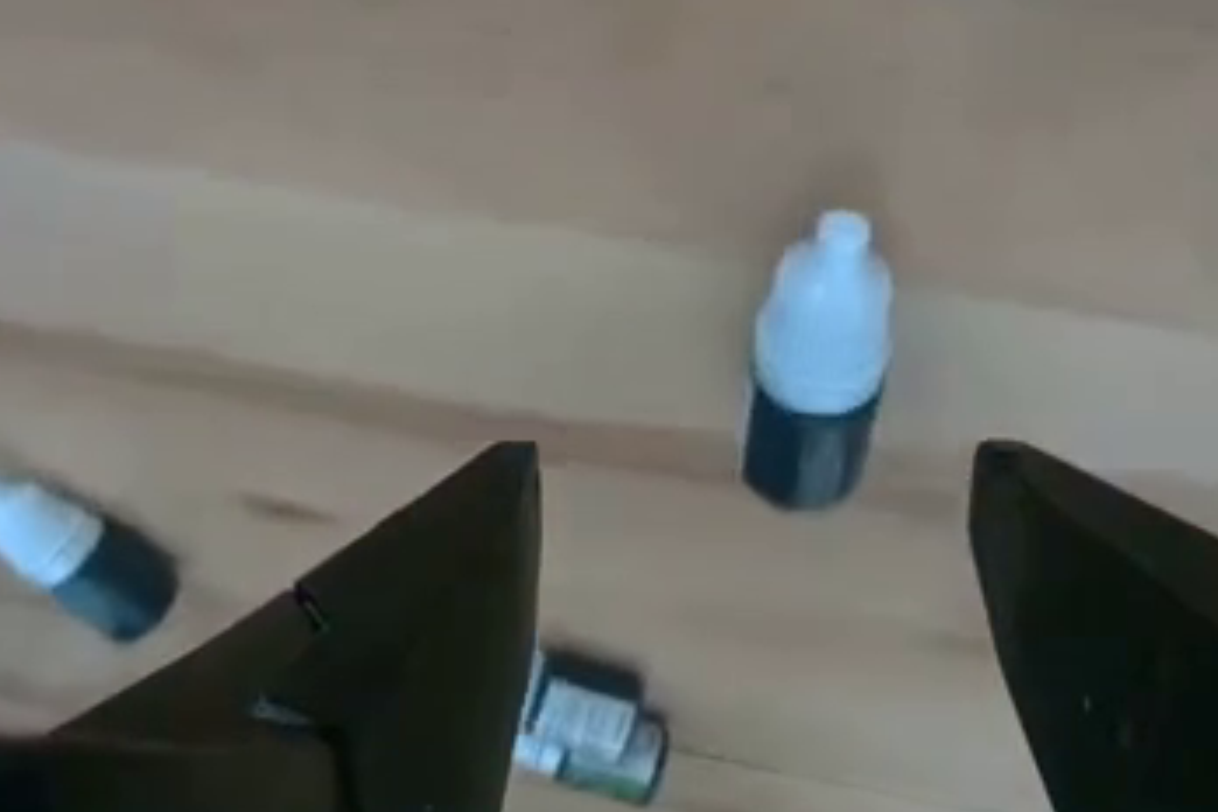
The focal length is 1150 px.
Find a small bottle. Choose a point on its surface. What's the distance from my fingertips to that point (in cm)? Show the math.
Where the fingertips would meet: at (783, 506), depth ≈ 10.9 cm
Small bottle: at (824, 316), depth ≈ 14.0 cm
Ahead = object depth - fingertip depth = 14.0 - 10.9 = 3.1 cm
Right of the fingertips ≈ 0.8 cm
Down from the fingertips ≈ -1.8 cm
Straight-line distance = √(ahead² + right² + down²) = √(3.1² + 0.8² + (-1.8)²) = 3.7 cm
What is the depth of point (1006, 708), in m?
0.235
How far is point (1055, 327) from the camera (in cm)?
15.3
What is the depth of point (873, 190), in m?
0.142
